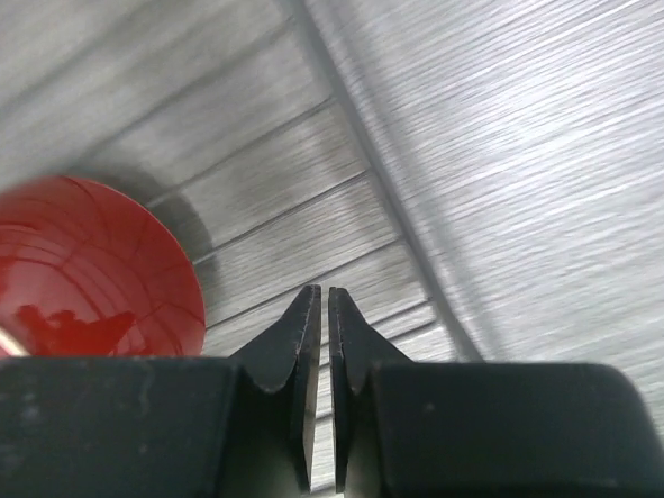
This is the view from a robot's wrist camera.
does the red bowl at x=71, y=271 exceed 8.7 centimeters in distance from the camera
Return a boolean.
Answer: True
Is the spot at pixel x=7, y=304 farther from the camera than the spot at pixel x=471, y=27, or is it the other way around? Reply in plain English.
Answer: Of the spot at pixel x=7, y=304 and the spot at pixel x=471, y=27, the one sitting further away is the spot at pixel x=471, y=27.
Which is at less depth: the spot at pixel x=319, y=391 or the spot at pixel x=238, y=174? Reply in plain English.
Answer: Checking the spot at pixel x=319, y=391 against the spot at pixel x=238, y=174, the one with less depth is the spot at pixel x=238, y=174.
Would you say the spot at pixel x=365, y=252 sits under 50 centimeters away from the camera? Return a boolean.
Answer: True
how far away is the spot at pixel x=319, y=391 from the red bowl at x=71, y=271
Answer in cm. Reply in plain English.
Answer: In the real scene, the red bowl at x=71, y=271 and the spot at pixel x=319, y=391 are separated by 13.8 centimeters, point to point.
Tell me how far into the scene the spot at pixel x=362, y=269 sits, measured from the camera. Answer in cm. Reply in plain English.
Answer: The depth at the spot at pixel x=362, y=269 is 20.9 centimeters.
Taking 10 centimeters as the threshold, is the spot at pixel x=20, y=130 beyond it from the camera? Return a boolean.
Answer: True
